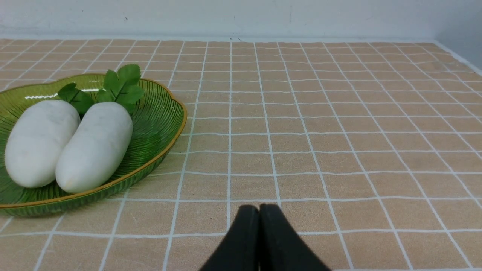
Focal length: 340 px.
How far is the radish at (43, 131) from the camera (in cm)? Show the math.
Physical size ≈ 9.1 cm
Edge pixels: (19, 185), (57, 100)
Size in pixels = √((57 − 19)² + (185 − 100)²) = 93 px
Distance = focal length × physical size / size in pixels = 340 × 9.1 / 93 = 33.3 cm
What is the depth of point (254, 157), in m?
0.377
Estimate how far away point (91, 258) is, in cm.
26.8
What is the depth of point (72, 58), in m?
0.611
